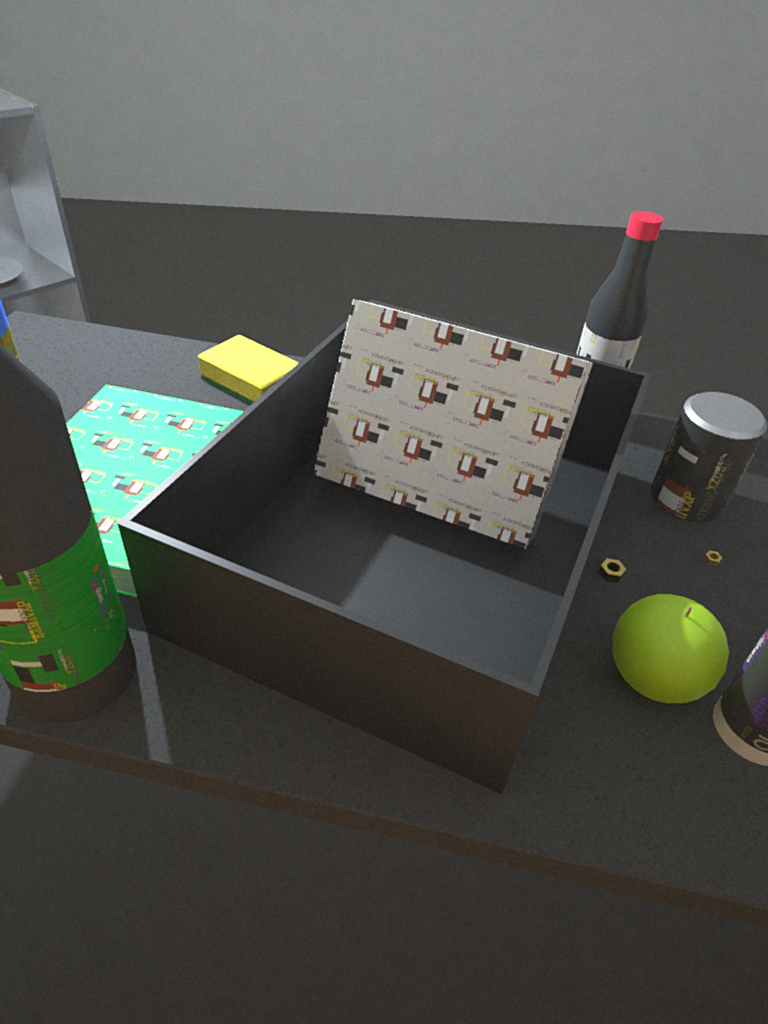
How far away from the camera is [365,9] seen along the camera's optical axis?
10.065 ft

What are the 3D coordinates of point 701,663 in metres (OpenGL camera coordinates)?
(0.224, -0.107, -0.493)

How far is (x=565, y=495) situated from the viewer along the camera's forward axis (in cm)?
71.4

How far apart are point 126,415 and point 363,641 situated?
1.366ft

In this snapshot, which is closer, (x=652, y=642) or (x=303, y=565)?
(x=652, y=642)

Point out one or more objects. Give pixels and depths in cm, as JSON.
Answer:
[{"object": "nut", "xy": [613, 567], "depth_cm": 64.1}, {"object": "bottle", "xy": [622, 297], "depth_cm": 70.6}]

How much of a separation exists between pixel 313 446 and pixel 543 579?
0.272 meters

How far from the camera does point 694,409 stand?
650 millimetres

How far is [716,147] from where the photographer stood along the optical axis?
3470 mm

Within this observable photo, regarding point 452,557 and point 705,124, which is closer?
point 452,557

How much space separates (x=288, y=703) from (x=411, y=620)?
0.406ft

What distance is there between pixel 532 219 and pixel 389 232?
2.616 feet

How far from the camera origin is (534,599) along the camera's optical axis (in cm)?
60.8

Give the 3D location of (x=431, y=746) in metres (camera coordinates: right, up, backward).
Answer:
(0.033, -0.161, -0.481)

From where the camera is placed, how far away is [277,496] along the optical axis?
0.687 m

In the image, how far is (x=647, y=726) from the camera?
52.5cm

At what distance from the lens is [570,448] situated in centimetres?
75.4

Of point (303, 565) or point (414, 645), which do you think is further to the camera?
point (303, 565)
